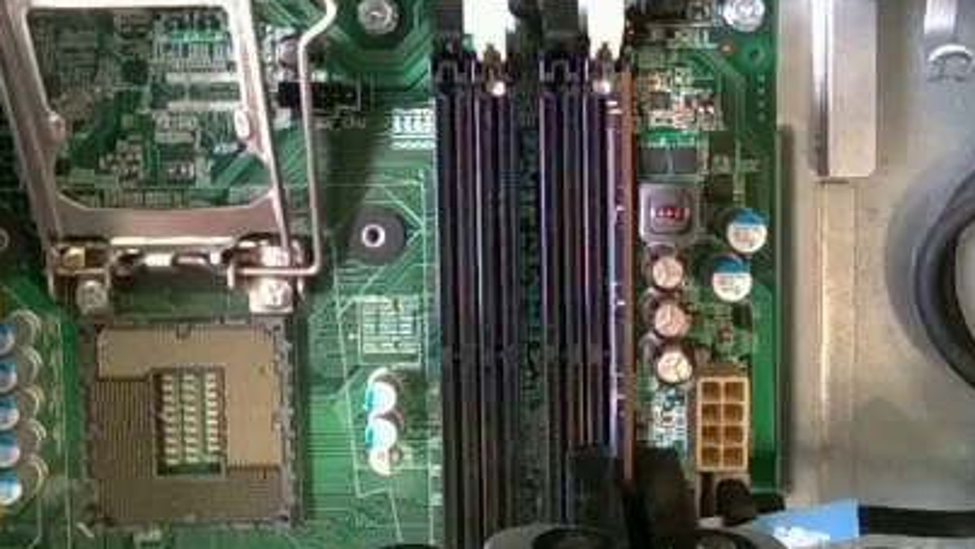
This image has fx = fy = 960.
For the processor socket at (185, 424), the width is 4 cm.
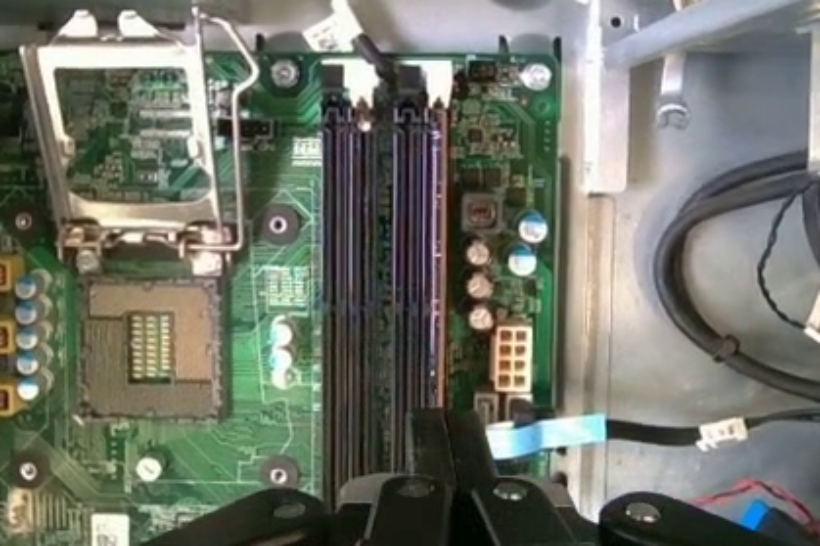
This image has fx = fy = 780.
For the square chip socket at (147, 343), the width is 4 cm.
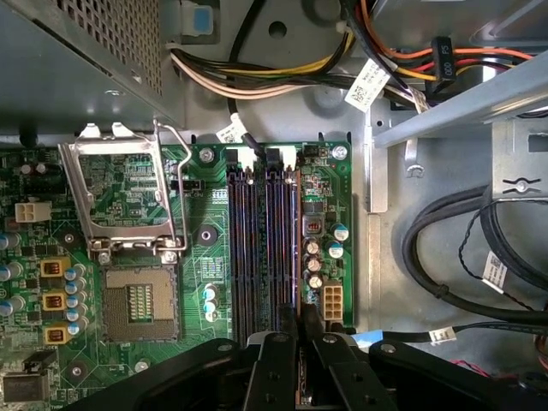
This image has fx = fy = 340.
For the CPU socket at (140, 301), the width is 4 cm.
